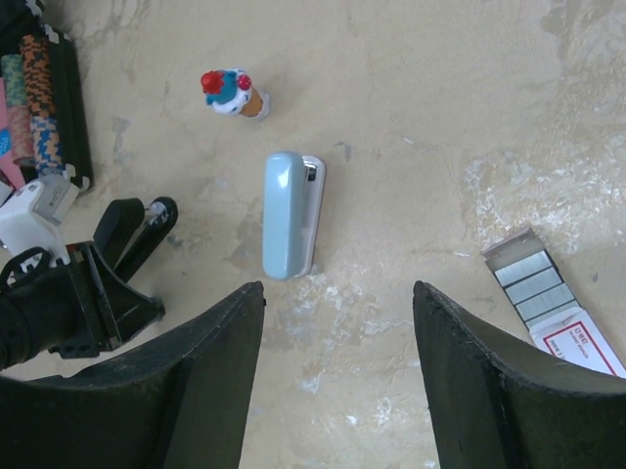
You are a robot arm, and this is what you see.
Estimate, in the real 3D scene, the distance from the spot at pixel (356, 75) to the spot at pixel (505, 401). 339 mm
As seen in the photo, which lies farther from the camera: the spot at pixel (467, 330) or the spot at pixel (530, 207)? The spot at pixel (530, 207)
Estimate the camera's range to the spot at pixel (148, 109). 489 mm
